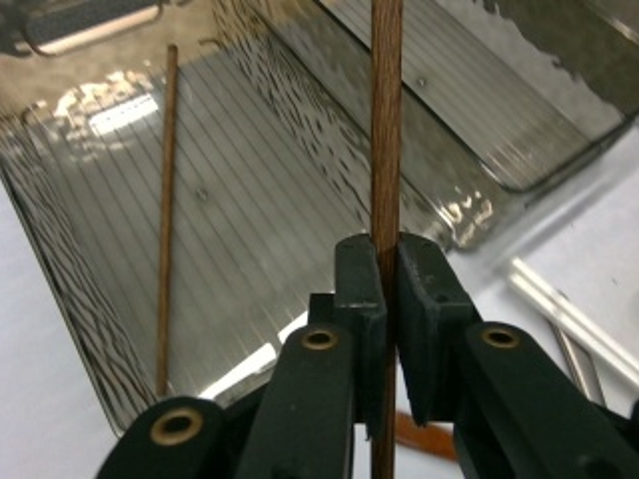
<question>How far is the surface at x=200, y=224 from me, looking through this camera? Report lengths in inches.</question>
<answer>10.7 inches</answer>
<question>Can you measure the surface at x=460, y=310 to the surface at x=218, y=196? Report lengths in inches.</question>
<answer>8.9 inches</answer>
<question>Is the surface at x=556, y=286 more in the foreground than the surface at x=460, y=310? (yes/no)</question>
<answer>No</answer>
